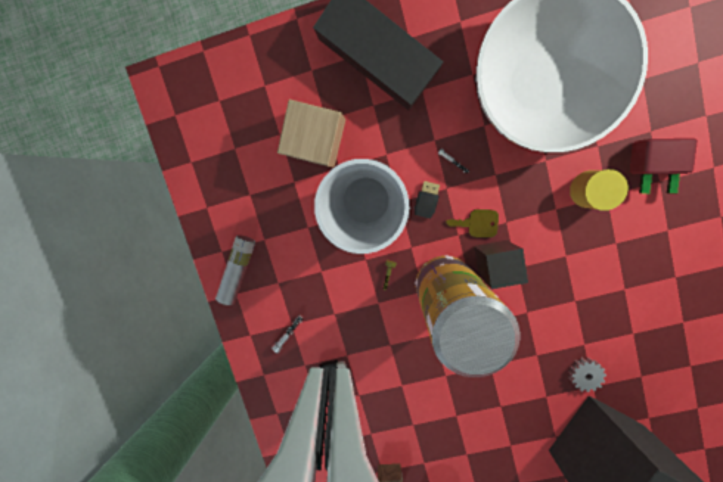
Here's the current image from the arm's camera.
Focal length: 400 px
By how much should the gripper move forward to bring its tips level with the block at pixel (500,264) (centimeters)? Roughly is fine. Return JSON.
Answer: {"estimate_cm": 17}
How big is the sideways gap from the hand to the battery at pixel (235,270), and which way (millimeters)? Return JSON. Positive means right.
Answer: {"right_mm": -105}
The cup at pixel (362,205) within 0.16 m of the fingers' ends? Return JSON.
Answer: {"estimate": false}
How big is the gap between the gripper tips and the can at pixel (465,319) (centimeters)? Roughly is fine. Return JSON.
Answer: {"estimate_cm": 12}
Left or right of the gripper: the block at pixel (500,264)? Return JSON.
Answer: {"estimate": "right"}
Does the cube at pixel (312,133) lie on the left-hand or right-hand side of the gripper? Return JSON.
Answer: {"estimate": "left"}
